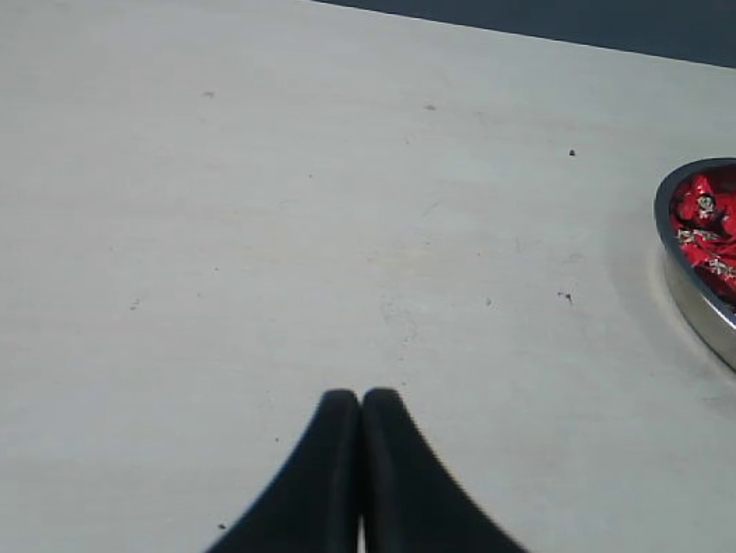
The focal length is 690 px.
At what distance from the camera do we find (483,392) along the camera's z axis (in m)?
0.344

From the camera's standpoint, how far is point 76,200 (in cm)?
38.8

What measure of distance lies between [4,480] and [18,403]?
0.120ft

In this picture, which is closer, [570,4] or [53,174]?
[53,174]

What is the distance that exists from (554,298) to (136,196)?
253 millimetres

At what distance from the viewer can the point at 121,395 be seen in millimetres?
298

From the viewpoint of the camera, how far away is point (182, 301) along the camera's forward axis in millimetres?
348

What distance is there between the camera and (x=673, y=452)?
34.2cm

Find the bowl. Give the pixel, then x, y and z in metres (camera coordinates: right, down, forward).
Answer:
(718,325), at (0.187, 0.026, 0.377)

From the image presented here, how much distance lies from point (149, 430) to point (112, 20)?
39.6 centimetres

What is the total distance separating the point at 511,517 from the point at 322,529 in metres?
0.240

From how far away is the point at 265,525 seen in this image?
7.6cm

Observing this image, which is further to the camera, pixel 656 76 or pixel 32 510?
pixel 656 76

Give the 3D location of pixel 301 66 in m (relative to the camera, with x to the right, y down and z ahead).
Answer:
(-0.054, -0.171, 0.558)

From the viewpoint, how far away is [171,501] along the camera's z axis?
0.874 ft

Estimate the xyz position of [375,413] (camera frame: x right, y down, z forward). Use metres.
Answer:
(0.001, 0.022, 0.109)

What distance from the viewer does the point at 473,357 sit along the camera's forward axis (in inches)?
14.23

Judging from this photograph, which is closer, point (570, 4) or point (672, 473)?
point (672, 473)
